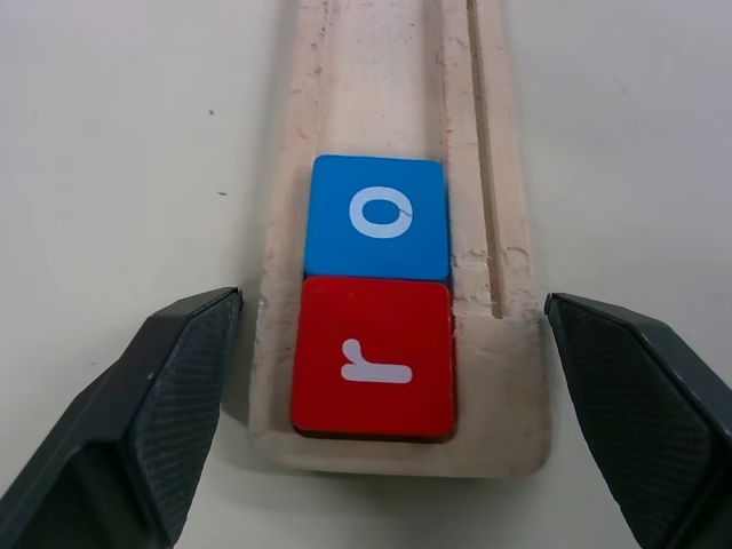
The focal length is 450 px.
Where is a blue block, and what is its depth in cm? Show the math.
Location: (378, 222)
Opposite edges: (309, 214), (446, 221)
Size in pixels = √((446 − 309)² + (221 − 214)²) = 137 px
Physical size ≈ 3.1 cm
Depth = focal length × physical size ÷ size in pixels = 450 × 3.1 ÷ 137 = 10.2 cm
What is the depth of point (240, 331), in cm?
10.8
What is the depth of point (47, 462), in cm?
5.4
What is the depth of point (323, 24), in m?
0.131
